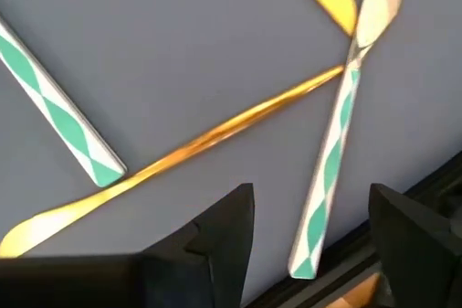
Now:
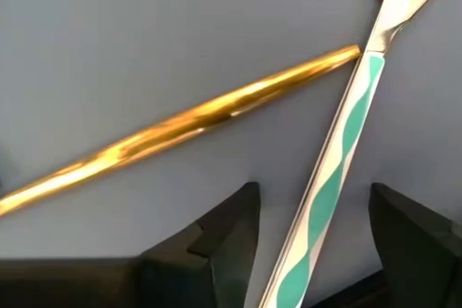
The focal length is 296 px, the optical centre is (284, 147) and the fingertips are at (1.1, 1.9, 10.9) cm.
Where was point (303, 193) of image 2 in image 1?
[311, 172]
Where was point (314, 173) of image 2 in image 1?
[318, 156]
